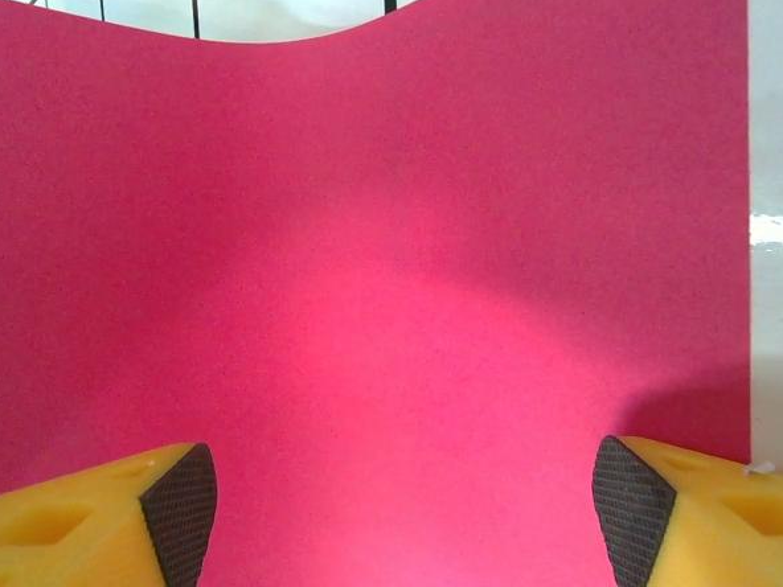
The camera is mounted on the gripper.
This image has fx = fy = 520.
Horizontal and vertical move so the jaws point at the pink sheet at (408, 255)? Roughly is fine. Answer in a sentence.
Lining up the fingers on the pink sheet means moving them 0 centimetres to the right and 2 centimetres up.
how far is the pink sheet in front of gripper along the direction its pointing
Roughly is fine. Answer in a sentence.
In the pointing direction, the distance still to close between the jaws and the pink sheet is 5 centimetres.
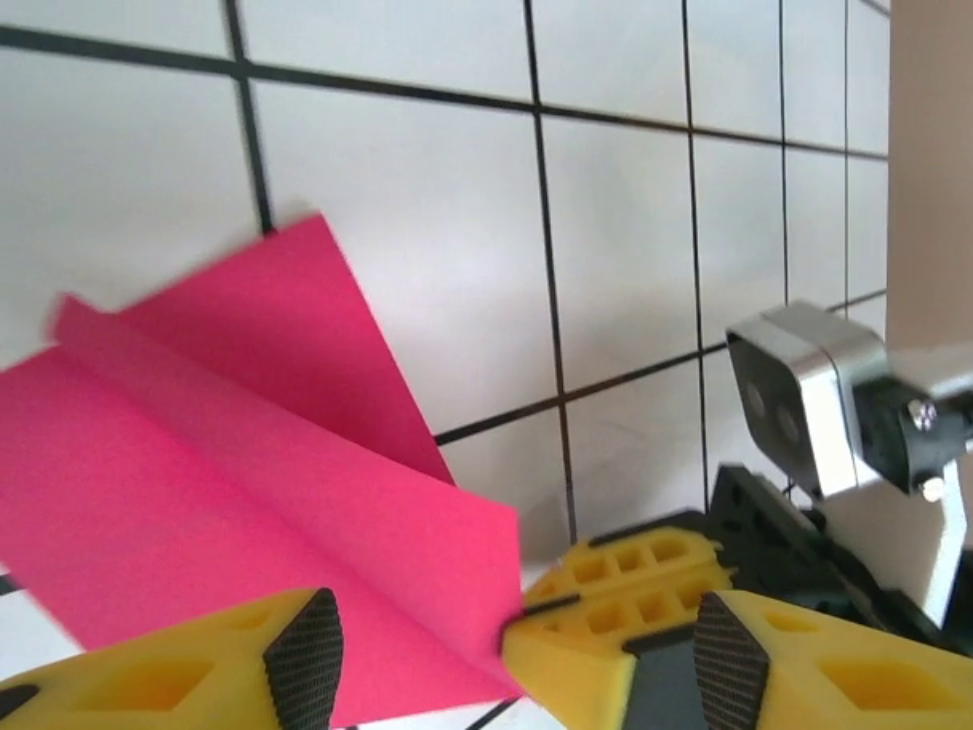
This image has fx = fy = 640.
how far is the paper at (168, 495) in front of gripper along the direction its pointing
Roughly is fine. Answer in a sentence.
In the pointing direction, the distance still to close between the jaws and the paper at (168, 495) is 4 centimetres.
